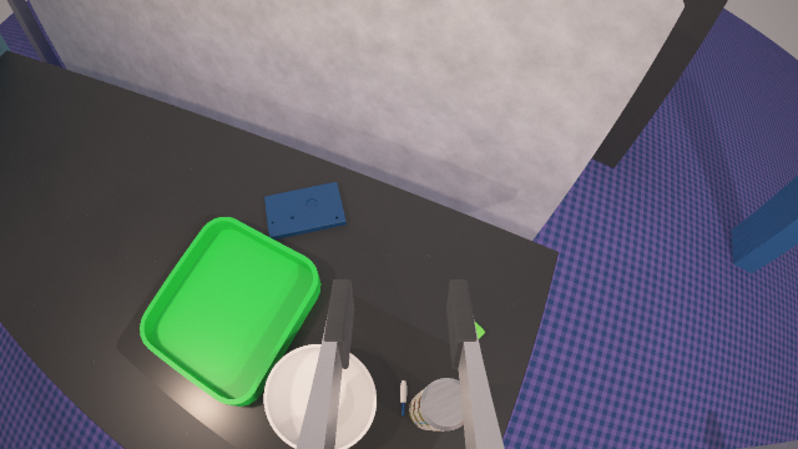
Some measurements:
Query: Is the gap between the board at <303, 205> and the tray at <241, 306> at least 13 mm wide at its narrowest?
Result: no
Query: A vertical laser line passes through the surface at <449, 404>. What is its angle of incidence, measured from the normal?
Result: around 0 degrees
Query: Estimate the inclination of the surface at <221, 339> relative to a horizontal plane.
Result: around 0 degrees
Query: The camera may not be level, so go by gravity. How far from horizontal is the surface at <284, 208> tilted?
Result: around 0 degrees
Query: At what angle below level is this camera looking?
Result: around 61 degrees
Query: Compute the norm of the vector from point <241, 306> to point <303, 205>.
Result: around 177 mm
